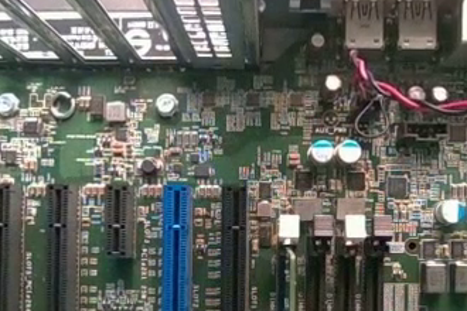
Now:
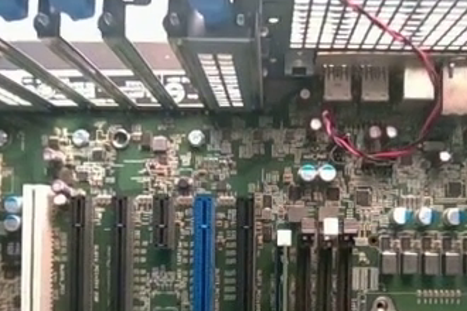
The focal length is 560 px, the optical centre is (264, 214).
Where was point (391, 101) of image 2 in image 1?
[439, 50]
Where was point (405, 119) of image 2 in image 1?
[456, 78]
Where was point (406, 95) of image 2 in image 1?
[465, 37]
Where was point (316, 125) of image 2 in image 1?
[333, 84]
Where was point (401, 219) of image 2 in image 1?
[452, 216]
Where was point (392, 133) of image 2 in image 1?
[441, 96]
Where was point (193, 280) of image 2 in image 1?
[161, 301]
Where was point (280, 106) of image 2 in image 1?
[283, 62]
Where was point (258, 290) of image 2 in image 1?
out of view
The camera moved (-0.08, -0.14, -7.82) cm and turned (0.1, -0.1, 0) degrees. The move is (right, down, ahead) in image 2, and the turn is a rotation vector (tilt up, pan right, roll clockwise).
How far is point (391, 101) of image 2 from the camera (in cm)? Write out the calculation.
Match in image 1: (439, 50)
Lens distortion: small
Without the rotation = (439, 50) rotated by (-0.1, 0.1, 0) degrees = (440, 51)
Shift in y = 51 - 101 = -50 px
Pixels from centre = 51 - 214 = -163 px
Depth = (focal length × move down - pixels from centre × move ahead) / shift = (560 × (-0.14) - (-163) × (-7.82)) / (-50) = (-78.4 - 1274.66) / (-50) = -1353.06 / (-50) = 27.1 cm
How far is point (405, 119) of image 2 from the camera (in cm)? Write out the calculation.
Match in image 1: (456, 78)
Lens distortion: small
Without the rotation = (456, 78) rotated by (-0.1, 0.1, 0) degrees = (457, 79)
Shift in x = 457 - 405 = 52 px
Pixels from centre = 457 - 264 = 193 px
Depth = (focal length × move right - pixels from centre × move ahead) / shift = (560 × (-0.08) - 193 × (-7.82)) / 52 = (-44.8 - (-1509.26)) / 52 = 1464.46 / 52 = 28.2 cm
